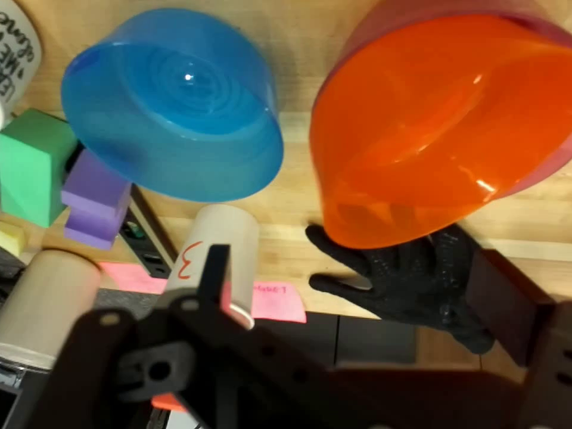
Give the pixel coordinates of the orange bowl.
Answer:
[444, 124]

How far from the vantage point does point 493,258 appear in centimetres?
14.9

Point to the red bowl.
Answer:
(414, 11)

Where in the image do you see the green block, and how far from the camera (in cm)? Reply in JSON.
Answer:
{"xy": [37, 167], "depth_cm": 29.1}

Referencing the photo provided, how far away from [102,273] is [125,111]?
0.330 m

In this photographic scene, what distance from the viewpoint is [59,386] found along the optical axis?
0.082m

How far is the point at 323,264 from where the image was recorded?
433 mm

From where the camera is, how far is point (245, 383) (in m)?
0.086

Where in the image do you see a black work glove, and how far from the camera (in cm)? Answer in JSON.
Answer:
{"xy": [409, 273], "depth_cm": 36.3}

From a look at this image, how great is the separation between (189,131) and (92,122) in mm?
63

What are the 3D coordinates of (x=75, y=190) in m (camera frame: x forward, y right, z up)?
(0.289, -0.142, 0.016)

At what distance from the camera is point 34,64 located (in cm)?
25.0

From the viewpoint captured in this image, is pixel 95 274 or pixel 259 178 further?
pixel 95 274

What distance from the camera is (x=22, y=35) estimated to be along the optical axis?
9.20 inches

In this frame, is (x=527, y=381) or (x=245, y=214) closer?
(x=527, y=381)

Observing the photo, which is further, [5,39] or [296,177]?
[296,177]

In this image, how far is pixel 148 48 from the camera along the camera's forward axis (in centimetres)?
24.1

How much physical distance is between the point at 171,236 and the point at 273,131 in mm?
232

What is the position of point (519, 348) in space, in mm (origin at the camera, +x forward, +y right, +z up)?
(132, 69, -40)

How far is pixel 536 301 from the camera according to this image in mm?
126

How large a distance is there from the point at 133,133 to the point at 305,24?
0.451 ft
